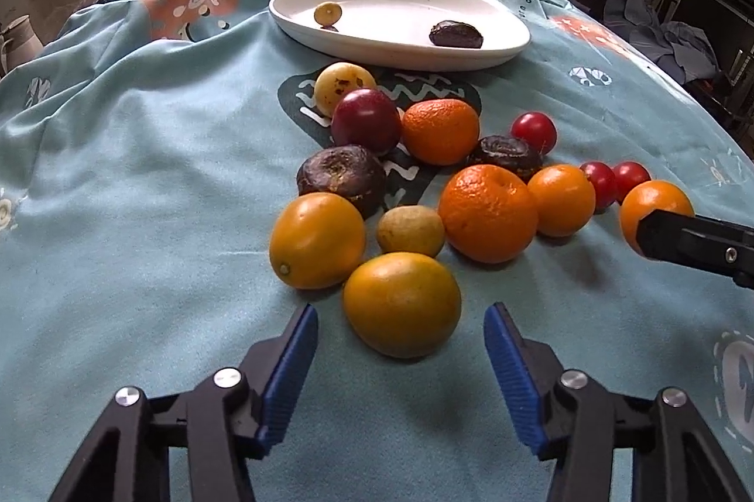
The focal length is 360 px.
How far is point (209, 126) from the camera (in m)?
0.196
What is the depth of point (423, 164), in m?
0.208
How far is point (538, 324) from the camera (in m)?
0.147
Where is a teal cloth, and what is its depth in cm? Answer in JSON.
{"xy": [105, 219], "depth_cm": 14.6}
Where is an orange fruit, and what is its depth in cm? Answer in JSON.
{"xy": [489, 216], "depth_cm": 14.4}
